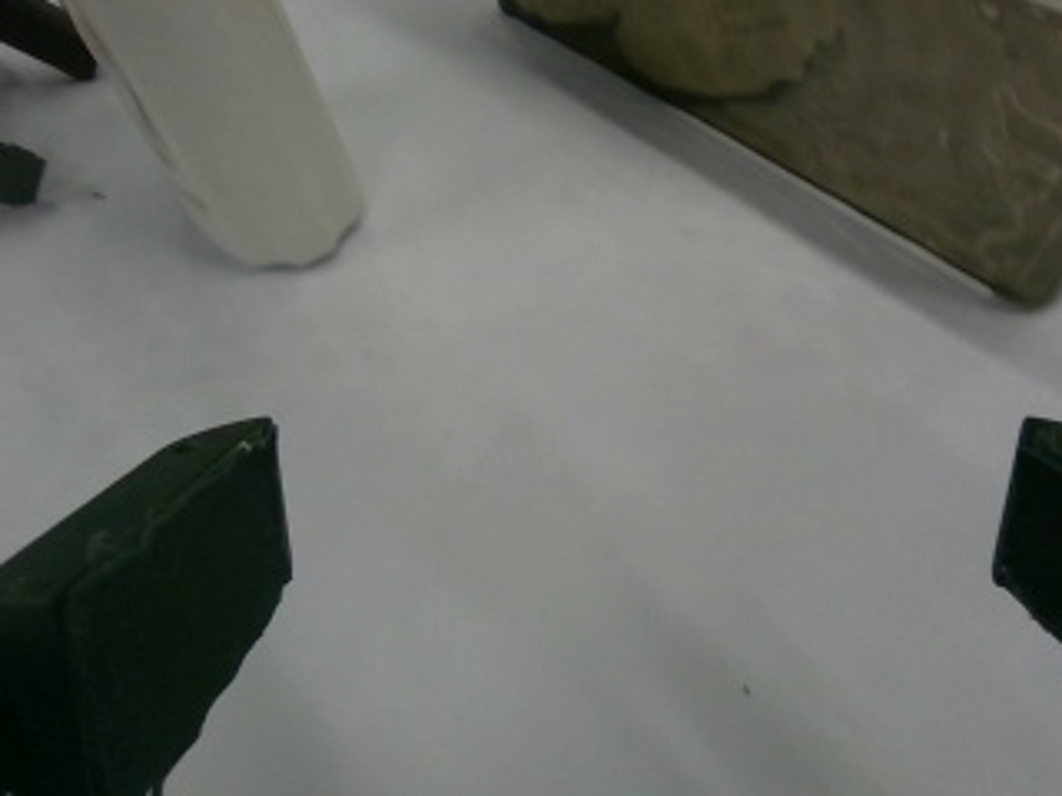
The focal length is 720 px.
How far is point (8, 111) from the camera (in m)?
0.31
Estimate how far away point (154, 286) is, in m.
0.24
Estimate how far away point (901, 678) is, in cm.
15.4
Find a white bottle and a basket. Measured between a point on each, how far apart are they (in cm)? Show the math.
White bottle: pixel (230, 137), depth ≈ 20.2 cm
Basket: pixel (940, 137), depth ≈ 19.1 cm
Difference in the image plane ≈ 19.5 cm
Depth difference = 20.2 - 19.1 = 1.1 cm
Distance = sqrt(difference in the image plane^2 + depth difference^2) = sqrt(19.5^2 + 1.1^2) = 19.5 cm
